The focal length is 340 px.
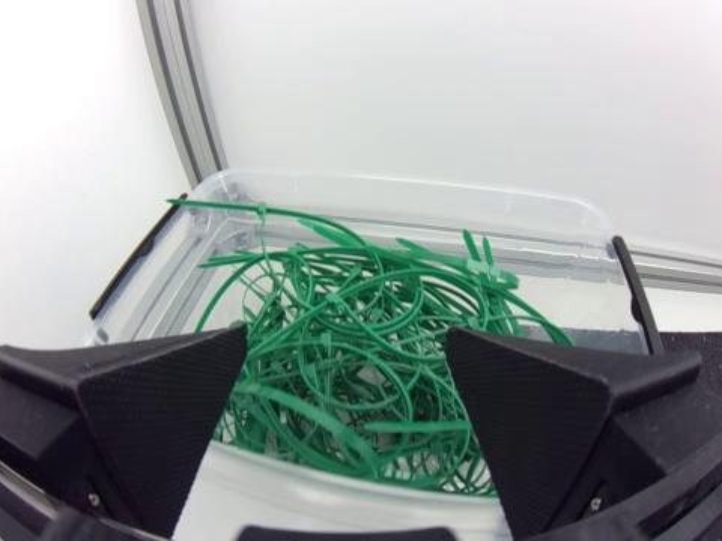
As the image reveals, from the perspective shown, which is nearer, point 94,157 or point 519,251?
point 94,157

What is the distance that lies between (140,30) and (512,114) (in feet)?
1.319

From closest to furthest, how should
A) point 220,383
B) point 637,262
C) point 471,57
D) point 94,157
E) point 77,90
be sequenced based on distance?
1. point 220,383
2. point 77,90
3. point 94,157
4. point 471,57
5. point 637,262

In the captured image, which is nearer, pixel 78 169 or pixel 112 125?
pixel 78 169

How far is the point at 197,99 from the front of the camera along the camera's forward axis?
1.020 feet

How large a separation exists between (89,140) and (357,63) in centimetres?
27.2

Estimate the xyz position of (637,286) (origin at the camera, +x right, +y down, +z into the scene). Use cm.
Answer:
(14.9, 1.2, 14.0)

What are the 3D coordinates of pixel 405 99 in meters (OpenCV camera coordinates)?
(0.047, -0.174, 0.317)

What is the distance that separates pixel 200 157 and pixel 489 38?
0.346 metres

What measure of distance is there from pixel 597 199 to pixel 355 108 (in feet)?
1.018

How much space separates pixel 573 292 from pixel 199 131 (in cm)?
48.8

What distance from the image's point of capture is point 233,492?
0.232 m

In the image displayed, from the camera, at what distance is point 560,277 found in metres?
0.380

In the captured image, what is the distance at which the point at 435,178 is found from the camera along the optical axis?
1.229 ft

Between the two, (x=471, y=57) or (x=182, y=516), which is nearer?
(x=182, y=516)

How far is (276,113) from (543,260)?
0.363 metres

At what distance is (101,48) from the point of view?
0.194m

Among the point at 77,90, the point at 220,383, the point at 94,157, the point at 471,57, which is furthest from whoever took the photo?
the point at 471,57

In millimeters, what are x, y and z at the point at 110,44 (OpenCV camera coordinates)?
(-236, -210, 202)

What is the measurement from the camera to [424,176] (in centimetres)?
37.7

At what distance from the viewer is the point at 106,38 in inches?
7.63

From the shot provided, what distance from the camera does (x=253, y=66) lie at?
0.314m

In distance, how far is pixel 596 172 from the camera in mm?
315
